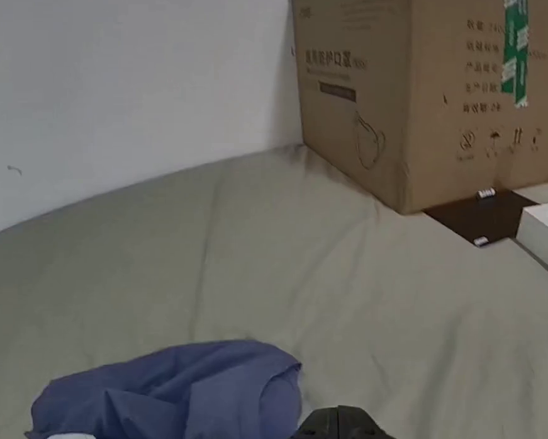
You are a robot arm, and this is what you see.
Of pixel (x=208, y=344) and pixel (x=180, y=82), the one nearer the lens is pixel (x=208, y=344).
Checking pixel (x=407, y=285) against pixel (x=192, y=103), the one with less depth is pixel (x=407, y=285).
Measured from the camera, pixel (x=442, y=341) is 382mm away.
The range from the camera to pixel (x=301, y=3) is 924mm.
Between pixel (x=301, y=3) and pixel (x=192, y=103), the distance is 426mm.
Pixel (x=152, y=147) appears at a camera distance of 1052mm.
